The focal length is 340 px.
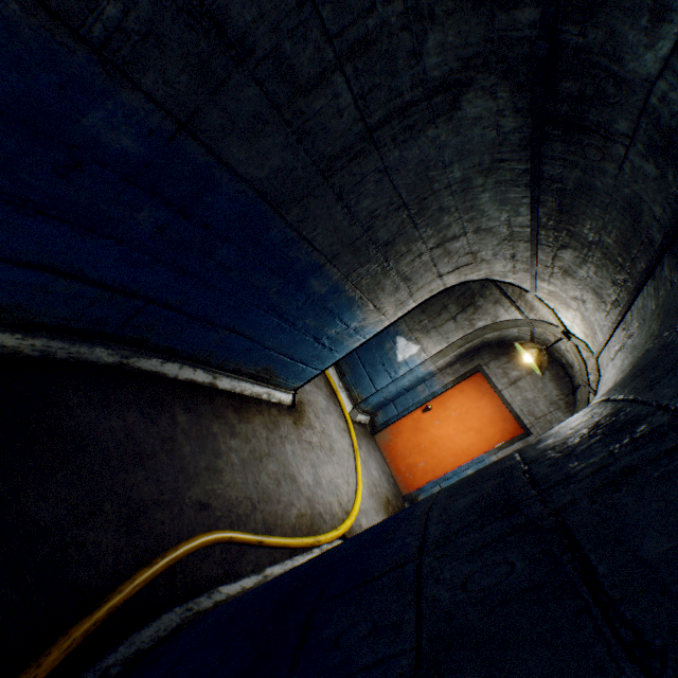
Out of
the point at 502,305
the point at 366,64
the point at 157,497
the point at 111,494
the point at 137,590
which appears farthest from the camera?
the point at 502,305

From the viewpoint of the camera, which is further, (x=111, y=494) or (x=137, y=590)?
(x=111, y=494)

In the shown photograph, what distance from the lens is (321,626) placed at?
2.76 feet

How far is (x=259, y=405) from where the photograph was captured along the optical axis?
3619 millimetres

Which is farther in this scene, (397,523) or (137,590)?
(137,590)

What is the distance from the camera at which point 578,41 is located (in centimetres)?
132

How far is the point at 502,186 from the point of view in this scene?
2283 mm

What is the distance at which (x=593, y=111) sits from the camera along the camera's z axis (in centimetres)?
152

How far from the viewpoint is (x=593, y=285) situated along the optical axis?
2.54m

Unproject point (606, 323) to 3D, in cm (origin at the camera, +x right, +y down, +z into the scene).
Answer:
(204, -12, 259)

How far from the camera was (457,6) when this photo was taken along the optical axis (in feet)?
4.42

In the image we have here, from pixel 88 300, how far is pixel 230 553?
1838 mm

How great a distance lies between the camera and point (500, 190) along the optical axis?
7.59 ft

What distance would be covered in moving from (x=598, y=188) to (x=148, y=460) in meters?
3.10

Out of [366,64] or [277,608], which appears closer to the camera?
[277,608]

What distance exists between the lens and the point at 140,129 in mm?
1328

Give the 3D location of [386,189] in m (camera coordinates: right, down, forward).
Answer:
(0.31, -0.99, 2.23)

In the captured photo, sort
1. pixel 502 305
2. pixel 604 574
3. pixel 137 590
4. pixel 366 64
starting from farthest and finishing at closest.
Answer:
pixel 502 305 → pixel 137 590 → pixel 366 64 → pixel 604 574

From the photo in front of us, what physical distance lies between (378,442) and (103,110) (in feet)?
18.3

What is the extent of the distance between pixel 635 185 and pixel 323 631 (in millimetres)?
2163

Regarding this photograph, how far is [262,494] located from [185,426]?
0.87 m

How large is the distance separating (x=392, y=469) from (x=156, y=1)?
19.1ft

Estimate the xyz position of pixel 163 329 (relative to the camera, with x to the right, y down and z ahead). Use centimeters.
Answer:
(-125, -6, 241)
